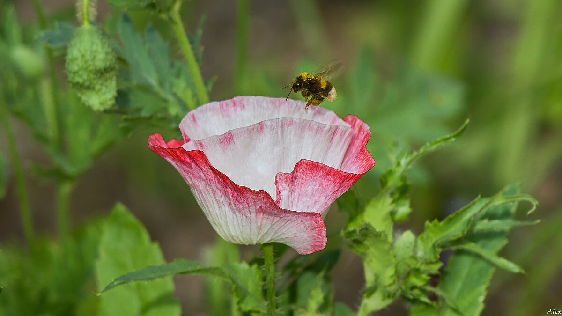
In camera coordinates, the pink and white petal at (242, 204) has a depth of 0.259 metres.
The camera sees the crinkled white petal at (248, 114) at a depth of 0.286 metres.
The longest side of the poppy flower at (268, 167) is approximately 0.071 metres.
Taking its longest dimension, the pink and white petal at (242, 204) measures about 0.064 metres.
